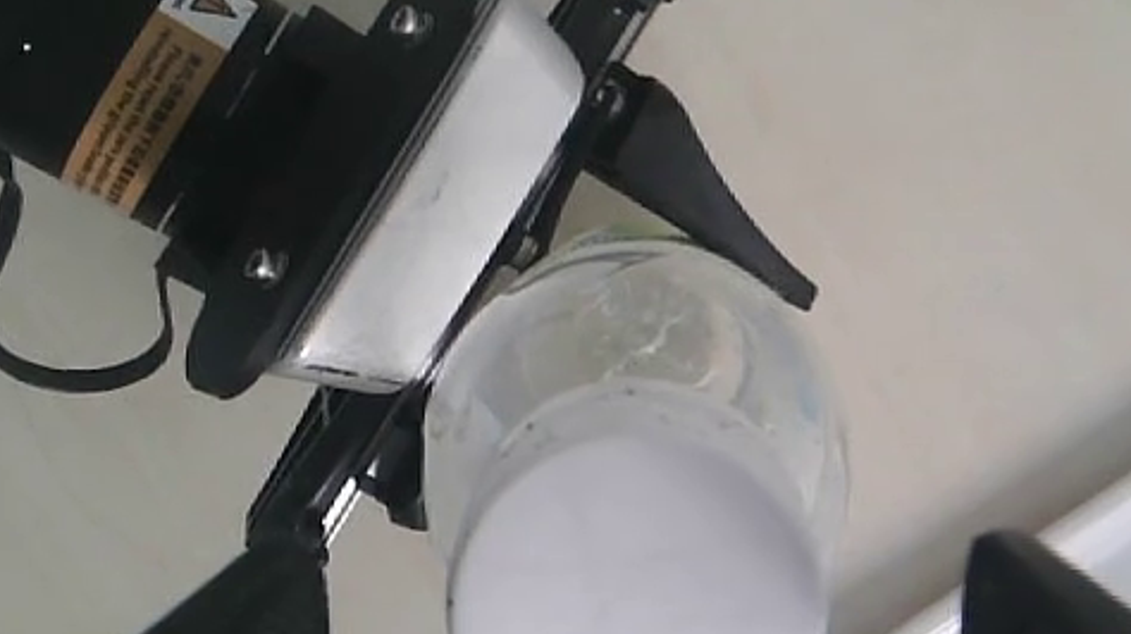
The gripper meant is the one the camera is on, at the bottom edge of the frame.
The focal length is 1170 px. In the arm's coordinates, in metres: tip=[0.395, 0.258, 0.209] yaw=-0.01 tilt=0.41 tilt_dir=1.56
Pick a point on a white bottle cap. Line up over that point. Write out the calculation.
White bottle cap: pixel (633, 611)
Spot straight below the gripper: (652, 625)
Gap right in the image ≈ -0.002 m
Gap up in the image ≈ 0.003 m
Image right, in the arm's axes = (cos(yaw), sin(yaw)) = (cos(-0.01), sin(-0.01)) = (1.000, -0.010)
Image up, in the arm's axes = (-sin(yaw), cos(yaw)) = (0.010, 1.000)
Move = gap right × image right + gap up × image up = -0.002 × (1.000, -0.010) + 0.003 × (0.010, 1.000) = (-0.002, 0.003) m
Target = tip + move = (0.395, 0.258) + (-0.002, 0.003) = (0.393, 0.261) m
Length of the move = √((-0.002)² + 0.003²) = 0.004 m
Already lined up (within 0.02 m)? 0.004 < 0.02, so yes
